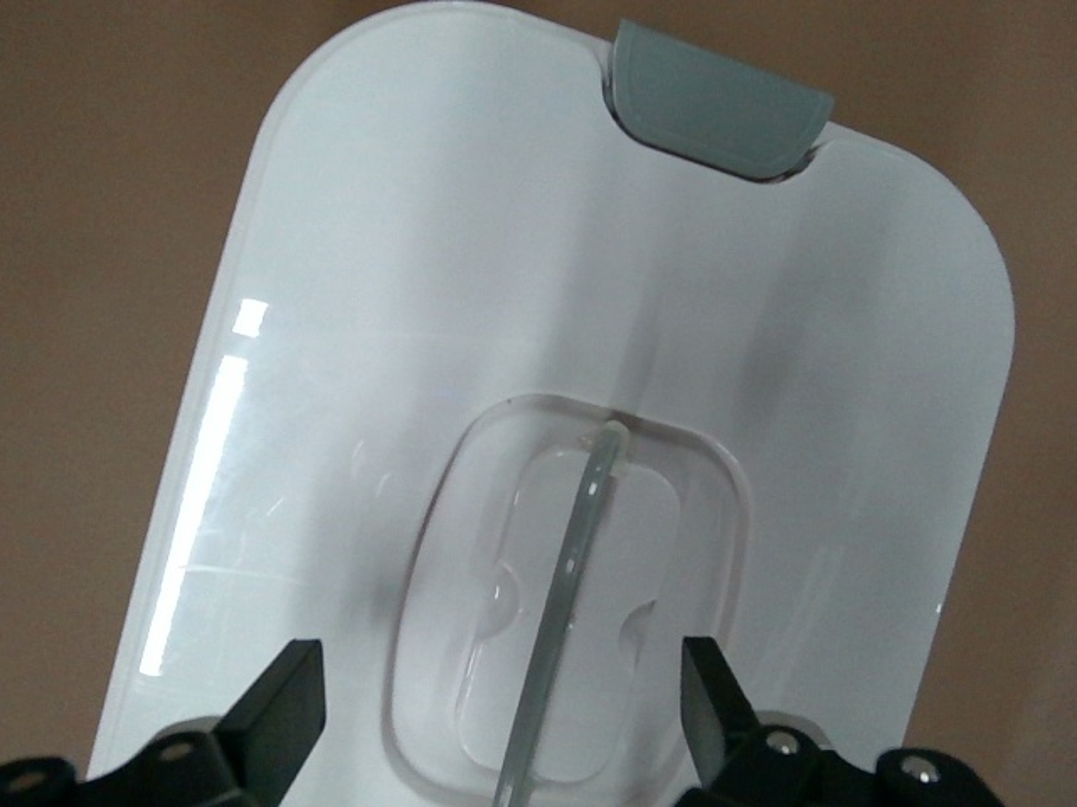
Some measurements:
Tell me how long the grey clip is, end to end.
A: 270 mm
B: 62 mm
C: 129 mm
B

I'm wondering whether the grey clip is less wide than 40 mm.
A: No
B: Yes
B

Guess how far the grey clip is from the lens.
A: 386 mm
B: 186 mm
B

